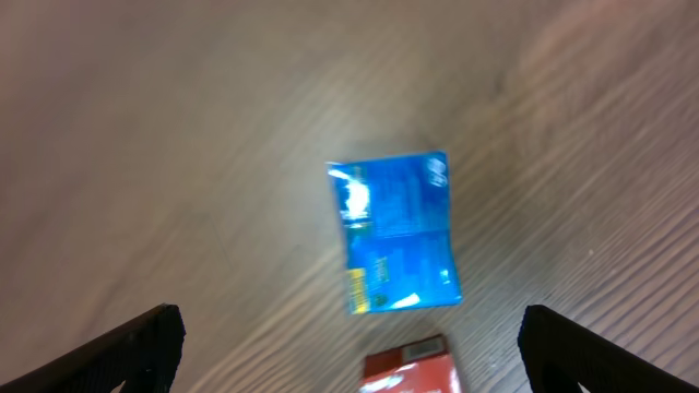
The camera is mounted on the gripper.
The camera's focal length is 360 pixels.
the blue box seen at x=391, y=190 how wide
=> around 0.074 m
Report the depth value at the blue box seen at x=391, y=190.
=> around 0.252 m
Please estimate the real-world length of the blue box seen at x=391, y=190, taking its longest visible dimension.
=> around 0.109 m
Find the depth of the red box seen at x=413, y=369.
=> around 0.261 m
